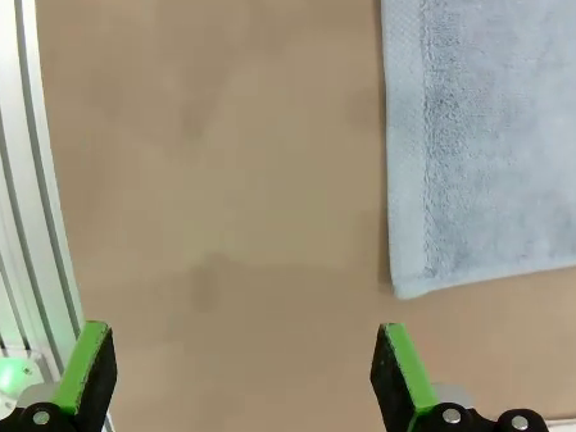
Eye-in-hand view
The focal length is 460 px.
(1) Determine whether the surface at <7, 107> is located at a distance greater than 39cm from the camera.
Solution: no
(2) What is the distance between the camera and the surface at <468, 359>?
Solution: 25.7cm
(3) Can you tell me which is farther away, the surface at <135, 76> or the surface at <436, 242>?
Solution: the surface at <436, 242>
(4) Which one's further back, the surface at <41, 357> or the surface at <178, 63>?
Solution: the surface at <41, 357>
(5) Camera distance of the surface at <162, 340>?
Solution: 23.4cm
